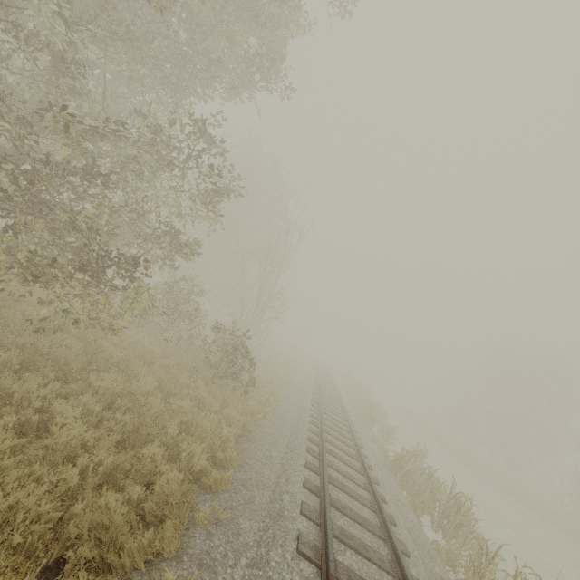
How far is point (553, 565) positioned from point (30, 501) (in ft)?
74.2

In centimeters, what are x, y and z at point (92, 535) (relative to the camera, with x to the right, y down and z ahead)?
(-233, 290, 343)

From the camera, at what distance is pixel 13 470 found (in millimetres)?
3525

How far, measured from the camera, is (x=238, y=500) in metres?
5.05

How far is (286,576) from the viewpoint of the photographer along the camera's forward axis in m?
3.89

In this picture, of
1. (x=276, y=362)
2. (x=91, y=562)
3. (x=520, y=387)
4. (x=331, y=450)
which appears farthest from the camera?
(x=520, y=387)

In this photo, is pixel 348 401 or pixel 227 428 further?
pixel 348 401

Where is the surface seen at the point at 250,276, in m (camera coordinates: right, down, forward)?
(-3.89, -1.30, 28.59)

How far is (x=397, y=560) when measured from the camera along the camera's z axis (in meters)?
5.43

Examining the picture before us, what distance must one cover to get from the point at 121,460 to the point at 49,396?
78.7 inches

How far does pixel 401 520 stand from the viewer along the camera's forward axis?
7.55 m

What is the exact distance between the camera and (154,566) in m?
3.42

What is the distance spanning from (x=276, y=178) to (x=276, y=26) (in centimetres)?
2080

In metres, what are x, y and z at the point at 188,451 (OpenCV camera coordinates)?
(-1.96, 3.11, 5.57)

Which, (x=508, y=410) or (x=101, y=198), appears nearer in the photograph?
(x=101, y=198)

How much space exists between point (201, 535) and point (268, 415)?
6.14 metres

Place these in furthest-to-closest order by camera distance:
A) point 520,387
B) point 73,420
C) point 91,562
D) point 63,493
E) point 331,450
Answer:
point 520,387 → point 331,450 → point 73,420 → point 63,493 → point 91,562

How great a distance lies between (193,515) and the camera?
4.42m

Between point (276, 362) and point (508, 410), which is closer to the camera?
point (276, 362)

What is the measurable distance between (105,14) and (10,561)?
39.4 ft

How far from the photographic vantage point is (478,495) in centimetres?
2038
